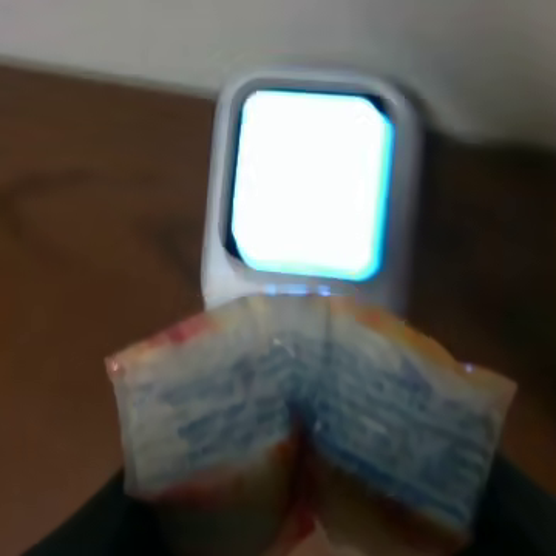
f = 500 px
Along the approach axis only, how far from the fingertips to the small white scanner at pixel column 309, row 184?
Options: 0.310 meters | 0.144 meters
0.144 meters
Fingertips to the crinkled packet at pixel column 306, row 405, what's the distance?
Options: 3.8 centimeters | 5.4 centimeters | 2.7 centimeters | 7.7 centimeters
2.7 centimeters
